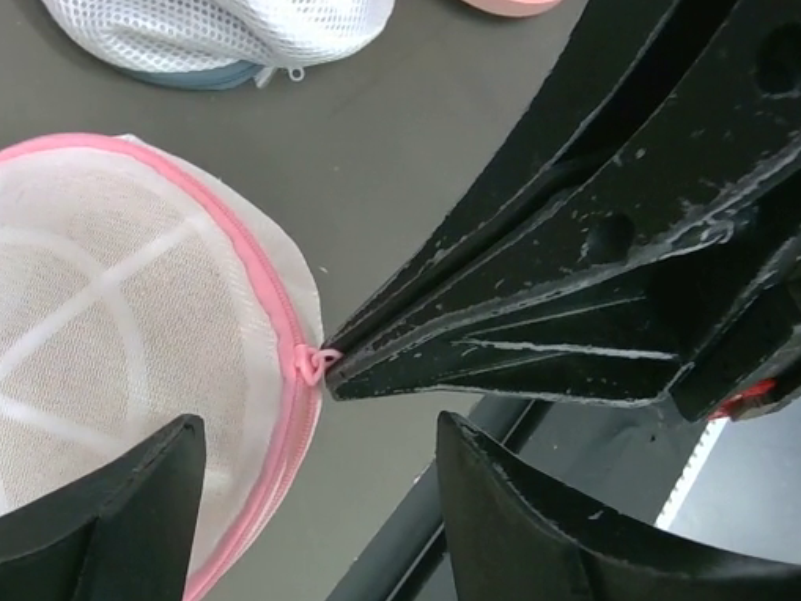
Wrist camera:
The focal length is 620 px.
<question>With respect to the camera, is the pink pull strap seen at 313,361 moved farther or closer when it's brought to the laundry bag seen at 202,30?</question>
<answer>farther</answer>
<question>quick one: gripper goes right, does it move toward the laundry bag seen at 202,30? Write 1 for yes and 0 for no.</question>
<answer>0</answer>
<question>Tell me if the pink pull strap seen at 313,361 is up or down from the laundry bag seen at 202,30 in this photo.</question>
<answer>down</answer>
